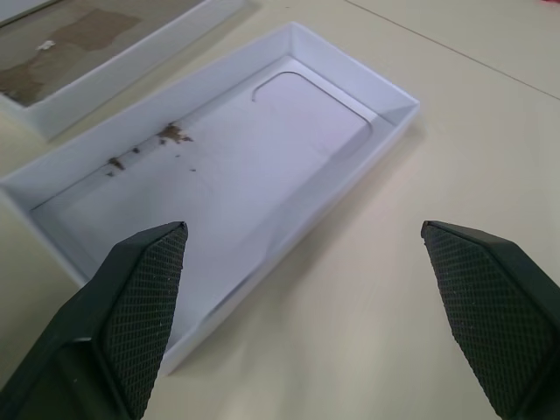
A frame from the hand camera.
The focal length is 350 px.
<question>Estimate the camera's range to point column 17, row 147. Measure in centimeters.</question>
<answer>18.8 cm</answer>
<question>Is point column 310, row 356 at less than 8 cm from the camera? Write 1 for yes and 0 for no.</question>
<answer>0</answer>
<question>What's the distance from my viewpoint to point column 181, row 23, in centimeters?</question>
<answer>24.4 cm</answer>
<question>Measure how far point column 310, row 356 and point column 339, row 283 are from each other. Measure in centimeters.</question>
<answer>3.9 cm</answer>
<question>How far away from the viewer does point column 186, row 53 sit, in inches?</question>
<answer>9.9 in</answer>
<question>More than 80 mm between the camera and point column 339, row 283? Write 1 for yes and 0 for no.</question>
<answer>1</answer>
